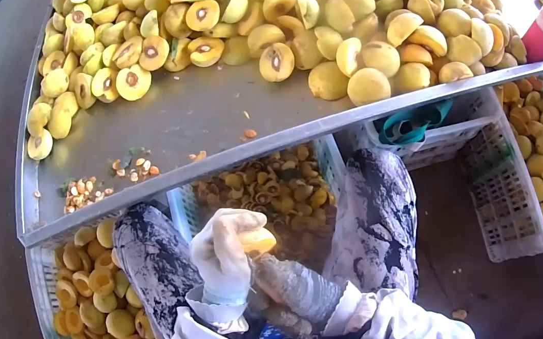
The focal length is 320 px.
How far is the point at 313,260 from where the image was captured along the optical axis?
0.656 metres

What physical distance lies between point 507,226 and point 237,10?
80.2 cm

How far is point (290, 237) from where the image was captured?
0.656 meters

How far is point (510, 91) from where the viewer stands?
65.5 cm

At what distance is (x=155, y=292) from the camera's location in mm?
436

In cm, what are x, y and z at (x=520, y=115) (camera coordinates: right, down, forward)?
(63.8, -14.9, 62.1)

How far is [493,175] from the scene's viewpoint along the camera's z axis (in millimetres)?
669

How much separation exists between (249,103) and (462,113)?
563mm

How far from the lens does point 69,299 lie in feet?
1.847

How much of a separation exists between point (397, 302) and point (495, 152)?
1.871 feet

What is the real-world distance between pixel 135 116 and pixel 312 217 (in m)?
0.420

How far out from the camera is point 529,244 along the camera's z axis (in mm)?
534

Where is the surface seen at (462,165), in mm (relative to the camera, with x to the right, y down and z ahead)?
(546, -13, 785)

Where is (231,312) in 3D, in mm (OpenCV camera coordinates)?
(-50, 157, 324)

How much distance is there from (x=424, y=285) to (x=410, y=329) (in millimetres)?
489

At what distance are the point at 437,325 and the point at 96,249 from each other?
0.693m

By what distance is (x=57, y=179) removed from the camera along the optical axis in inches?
19.64

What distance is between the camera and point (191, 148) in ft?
1.586
